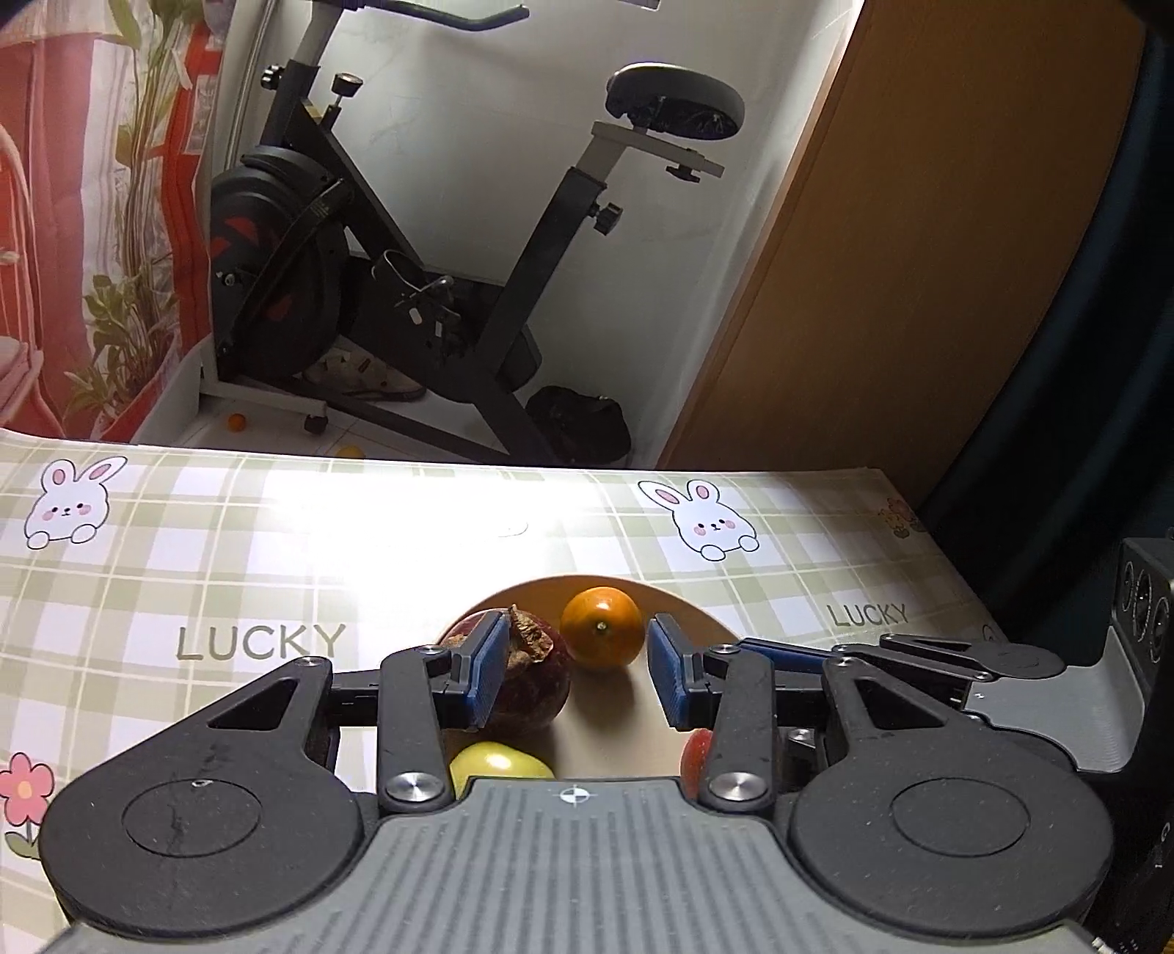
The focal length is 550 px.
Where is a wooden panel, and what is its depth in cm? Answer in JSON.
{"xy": [916, 257], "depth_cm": 41.6}
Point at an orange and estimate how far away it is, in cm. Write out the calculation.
Position in the image: (602, 624)
Edges: (586, 590), (620, 666)
Size in pixels = √((620 - 586)² + (666 - 590)²) = 83 px
Physical size ≈ 4.2 cm
Distance from the camera = focal length · physical size / size in pixels = 550 · 4.2 / 83 = 27.8 cm
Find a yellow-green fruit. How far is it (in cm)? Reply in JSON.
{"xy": [499, 759], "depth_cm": 18.7}
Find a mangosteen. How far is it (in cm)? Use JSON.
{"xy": [539, 682], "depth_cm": 21.4}
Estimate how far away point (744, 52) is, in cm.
76.8
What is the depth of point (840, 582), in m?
0.393
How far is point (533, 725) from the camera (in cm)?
21.4
